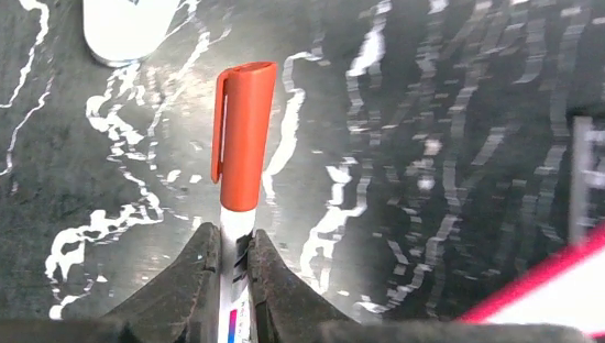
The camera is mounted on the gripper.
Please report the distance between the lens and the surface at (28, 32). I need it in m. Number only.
0.209
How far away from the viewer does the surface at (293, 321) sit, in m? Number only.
0.076
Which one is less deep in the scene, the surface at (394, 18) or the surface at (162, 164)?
surface at (162, 164)
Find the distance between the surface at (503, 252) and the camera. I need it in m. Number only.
0.323
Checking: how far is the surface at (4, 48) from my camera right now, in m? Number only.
0.206
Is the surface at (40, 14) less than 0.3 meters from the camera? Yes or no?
Yes
